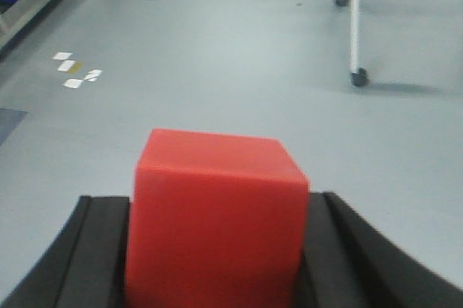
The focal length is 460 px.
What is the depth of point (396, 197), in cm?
123.1
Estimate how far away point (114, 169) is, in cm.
146.9
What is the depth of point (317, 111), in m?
1.49
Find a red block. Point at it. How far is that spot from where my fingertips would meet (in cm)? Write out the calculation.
Where the fingertips would meet: pixel (204, 213), depth ≈ 12.0 cm
Red block: pixel (219, 205), depth ≈ 8.8 cm
Ahead = object depth − fingertip depth = 8.8 − 12.0 = -3.2 cm
Right of the fingertips ≈ 0.3 cm
Down from the fingertips ≈ -0.9 cm
Total distance = √(ahead² + right² + down²) = √((-3.2)² + 0.3² + (-0.9)²) = 3.3 cm
